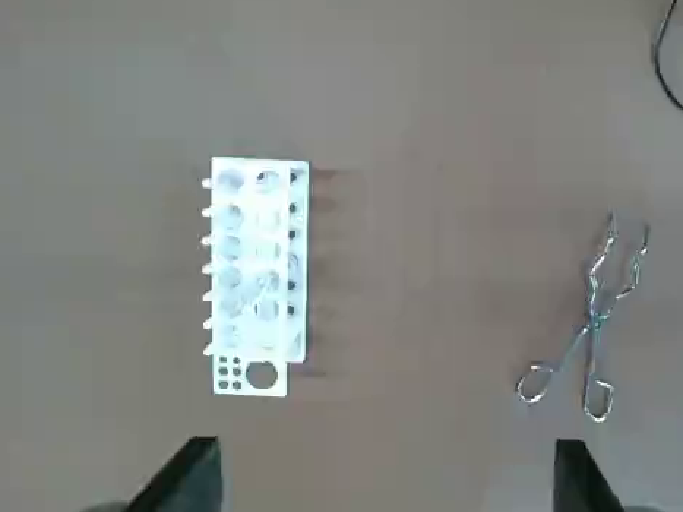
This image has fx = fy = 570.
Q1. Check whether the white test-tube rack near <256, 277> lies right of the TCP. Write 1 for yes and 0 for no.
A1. 0

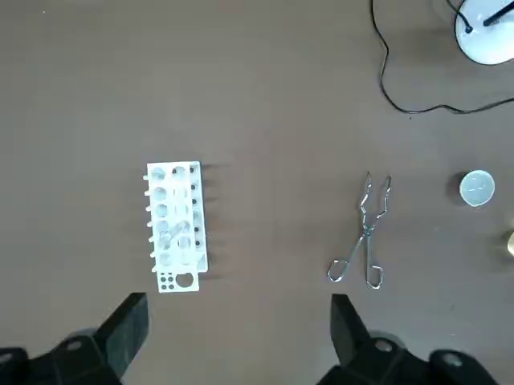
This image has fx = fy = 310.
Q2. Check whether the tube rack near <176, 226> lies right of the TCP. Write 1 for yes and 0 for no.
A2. 0

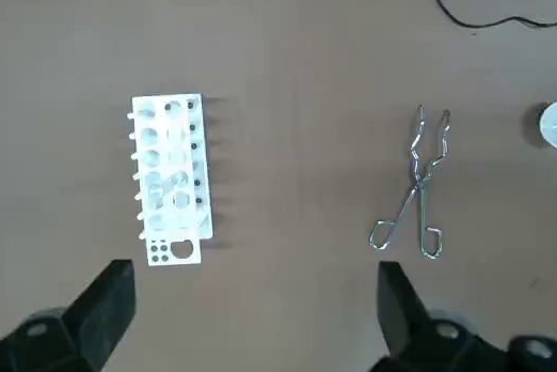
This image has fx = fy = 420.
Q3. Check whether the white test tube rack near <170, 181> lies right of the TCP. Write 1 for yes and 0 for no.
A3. 0

